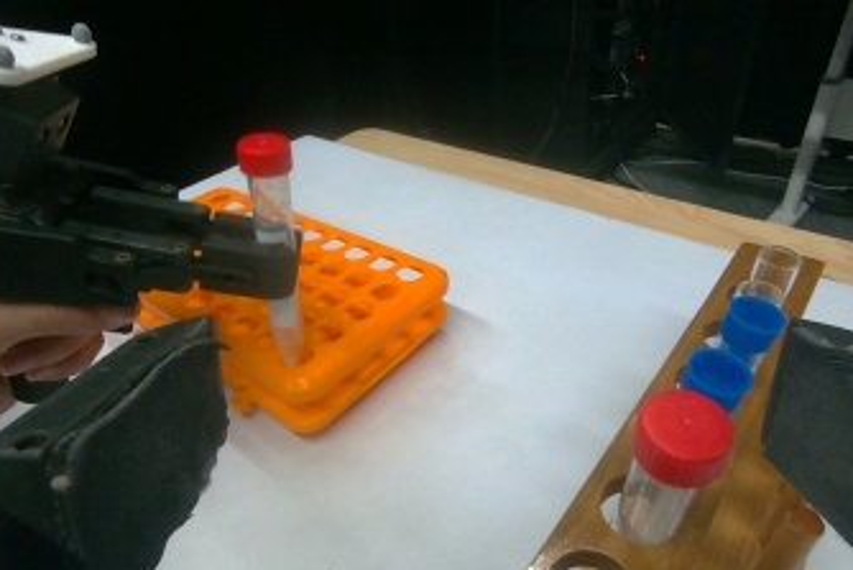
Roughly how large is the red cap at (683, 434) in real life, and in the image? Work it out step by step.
True size ≈ 2.1 cm
Opposite edges: (683, 392), (683, 486)
Size in the image = 486 - 392 = 94 px
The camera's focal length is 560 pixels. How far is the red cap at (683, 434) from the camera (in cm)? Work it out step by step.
Distance = focal length × true size / size in the image = 560 × 2.1 / 94 = 12.5 cm
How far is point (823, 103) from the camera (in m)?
1.377
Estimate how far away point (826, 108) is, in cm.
138.2
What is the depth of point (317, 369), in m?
0.274
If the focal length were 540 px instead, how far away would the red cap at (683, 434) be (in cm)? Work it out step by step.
Distance = focal length × true size / size in the image = 540 × 2.1 / 94 = 12.1 cm
